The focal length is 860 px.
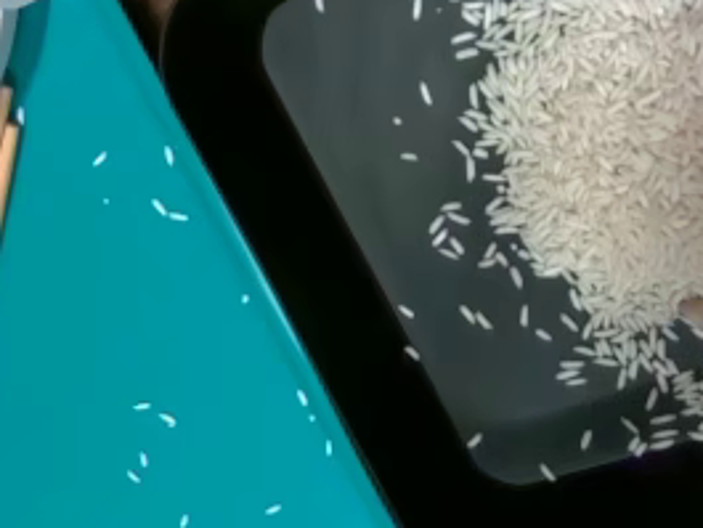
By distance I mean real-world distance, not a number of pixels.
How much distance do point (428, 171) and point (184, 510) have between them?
0.532ft

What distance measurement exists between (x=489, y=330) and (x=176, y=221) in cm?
10.7

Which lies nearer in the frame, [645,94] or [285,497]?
[645,94]

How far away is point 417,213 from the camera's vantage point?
25.4cm

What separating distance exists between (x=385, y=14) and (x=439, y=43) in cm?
1.7

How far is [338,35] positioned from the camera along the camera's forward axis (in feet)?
0.81

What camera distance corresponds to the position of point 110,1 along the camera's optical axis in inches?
9.96

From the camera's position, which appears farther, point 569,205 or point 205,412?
point 205,412

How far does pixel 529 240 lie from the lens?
0.806 ft

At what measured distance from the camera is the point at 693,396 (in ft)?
0.80

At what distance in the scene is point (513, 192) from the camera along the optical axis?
0.24 meters

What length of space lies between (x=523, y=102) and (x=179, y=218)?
116mm

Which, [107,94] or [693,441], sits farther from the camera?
[107,94]

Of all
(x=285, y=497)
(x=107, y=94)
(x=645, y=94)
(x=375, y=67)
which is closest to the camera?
(x=645, y=94)

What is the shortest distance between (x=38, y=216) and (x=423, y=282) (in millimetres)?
139

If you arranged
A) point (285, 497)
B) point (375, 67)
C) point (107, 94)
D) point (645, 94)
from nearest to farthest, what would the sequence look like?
point (645, 94), point (375, 67), point (107, 94), point (285, 497)

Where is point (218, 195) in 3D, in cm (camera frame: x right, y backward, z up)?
(-4.0, -25.8, 2.1)

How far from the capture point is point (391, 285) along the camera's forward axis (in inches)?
10.40

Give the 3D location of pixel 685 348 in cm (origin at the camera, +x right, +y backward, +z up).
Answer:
(9.1, -24.1, -2.3)

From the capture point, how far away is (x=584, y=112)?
0.753 ft

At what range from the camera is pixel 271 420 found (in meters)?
0.29

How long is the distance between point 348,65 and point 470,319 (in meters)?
0.08

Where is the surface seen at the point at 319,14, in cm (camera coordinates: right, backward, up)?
(-0.9, -24.5, 7.0)
